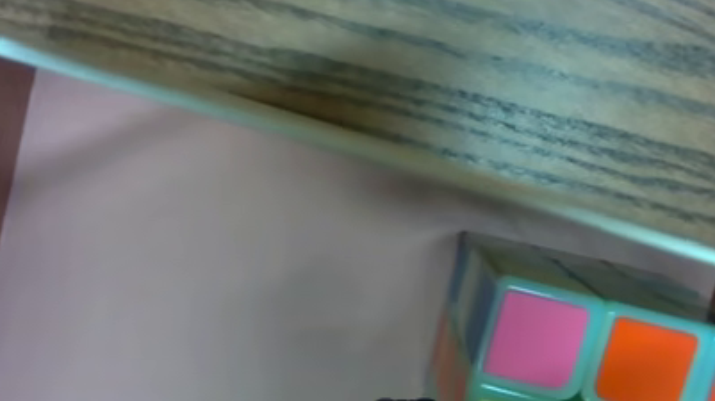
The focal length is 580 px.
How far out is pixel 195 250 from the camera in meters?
0.158

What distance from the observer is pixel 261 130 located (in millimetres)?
153

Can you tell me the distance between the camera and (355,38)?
0.149 m

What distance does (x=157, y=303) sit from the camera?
160 mm

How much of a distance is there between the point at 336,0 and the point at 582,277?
90mm

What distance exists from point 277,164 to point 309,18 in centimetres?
3.8

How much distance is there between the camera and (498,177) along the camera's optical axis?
0.490 feet

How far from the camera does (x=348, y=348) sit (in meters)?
0.157

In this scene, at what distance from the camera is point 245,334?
0.520 feet

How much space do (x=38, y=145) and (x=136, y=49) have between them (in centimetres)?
3.7

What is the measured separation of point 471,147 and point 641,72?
47 mm

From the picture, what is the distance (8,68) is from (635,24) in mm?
158

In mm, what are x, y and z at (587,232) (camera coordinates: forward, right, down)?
(149, 61, 8)

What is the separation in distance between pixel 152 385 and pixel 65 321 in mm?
29

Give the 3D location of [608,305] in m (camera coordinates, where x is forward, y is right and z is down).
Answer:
(0.095, 0.043, 0.018)

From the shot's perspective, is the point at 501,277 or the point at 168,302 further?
the point at 168,302

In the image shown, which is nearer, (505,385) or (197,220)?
(505,385)

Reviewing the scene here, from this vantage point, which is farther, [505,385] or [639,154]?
[639,154]

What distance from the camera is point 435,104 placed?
149 mm

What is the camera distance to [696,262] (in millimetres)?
140

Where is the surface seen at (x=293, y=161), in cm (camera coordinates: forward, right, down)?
(15.3, -1.6, -1.0)
